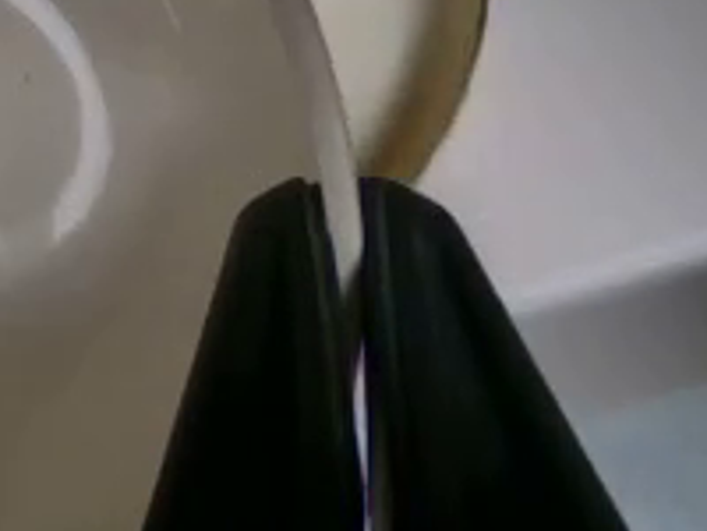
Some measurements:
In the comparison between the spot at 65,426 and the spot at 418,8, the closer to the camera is the spot at 65,426.
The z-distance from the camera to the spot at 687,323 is four hundred seventy-one millimetres.
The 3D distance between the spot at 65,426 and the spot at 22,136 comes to forty-five millimetres.
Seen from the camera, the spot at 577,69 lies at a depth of two hundred twenty-nine millimetres.
